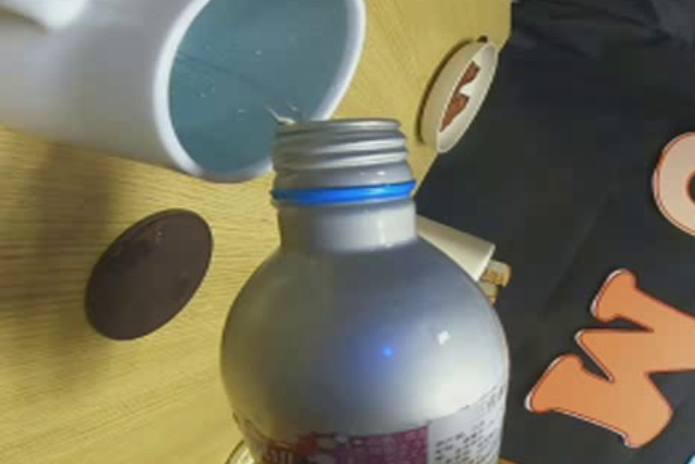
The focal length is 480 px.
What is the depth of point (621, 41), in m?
0.780
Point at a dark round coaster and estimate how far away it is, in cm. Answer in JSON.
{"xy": [149, 270], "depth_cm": 29.1}
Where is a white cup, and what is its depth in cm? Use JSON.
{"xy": [142, 57], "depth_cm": 8.3}
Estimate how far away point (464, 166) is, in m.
0.909
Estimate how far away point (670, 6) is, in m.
0.659
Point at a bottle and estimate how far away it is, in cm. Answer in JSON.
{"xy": [361, 348], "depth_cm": 8.9}
